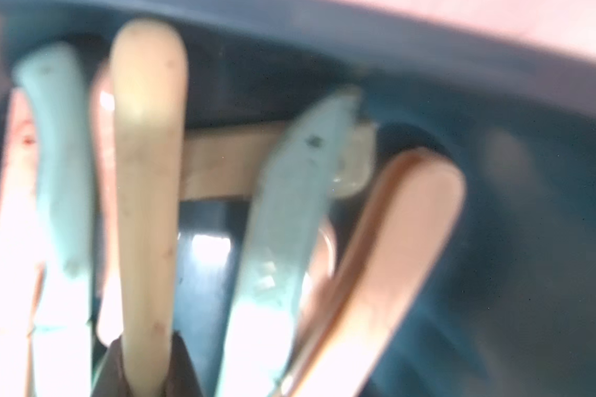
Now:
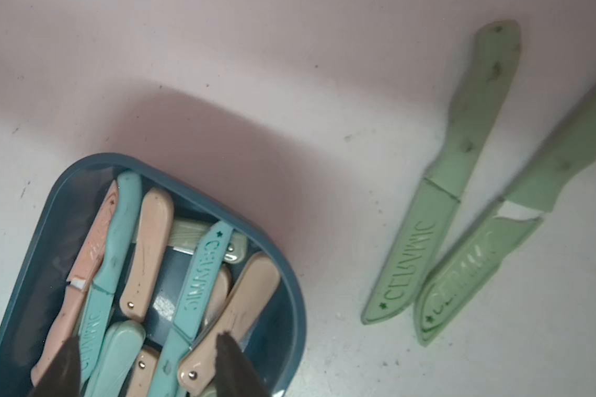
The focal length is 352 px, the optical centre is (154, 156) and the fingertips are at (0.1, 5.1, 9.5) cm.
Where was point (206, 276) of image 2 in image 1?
[294, 243]
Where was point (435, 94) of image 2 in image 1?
out of view
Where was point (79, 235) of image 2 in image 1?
out of view
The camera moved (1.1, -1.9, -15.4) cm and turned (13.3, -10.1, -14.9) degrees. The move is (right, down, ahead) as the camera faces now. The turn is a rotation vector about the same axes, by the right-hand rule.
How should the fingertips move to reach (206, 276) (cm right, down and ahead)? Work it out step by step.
Match in image 1: (294, 243)
Lens distortion: small
Without the rotation = (294, 243) rotated by (-13.3, 10.1, 14.9) degrees = (347, 400)
Shift in x = 347 - 206 = 141 px
Pixels from centre = 347 - 154 = 193 px
Depth = (focal length · move right - pixels from centre · move ahead) / shift = (352 · 1.1 - 193 · (-15.4)) / 141 = (387.2 - (-2972.2)) / 141 = 3359.4 / 141 = 23.8 cm
Right of the camera ≈ 3.6 cm
Down from the camera ≈ 7.6 cm
Offset = (right, down, depth) - fingertips = (3.6, 7.6, 23.8) - (0.1, 5.1, 9.5) = (3.5, 2.5, 14.3) cm
Between the fingers? no
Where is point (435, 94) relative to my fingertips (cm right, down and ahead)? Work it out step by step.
Match in image 1: out of view, so can't triangulate
Depth ≈ 20.8 cm
Right of the camera ≈ 16.7 cm
Down from the camera ≈ -3.4 cm
Offset = (right, down, depth) - fingertips = (16.7, -3.4, 20.8) - (0.1, 5.1, 9.5) = (16.6, -8.5, 11.3) cm
Between the fingers? no
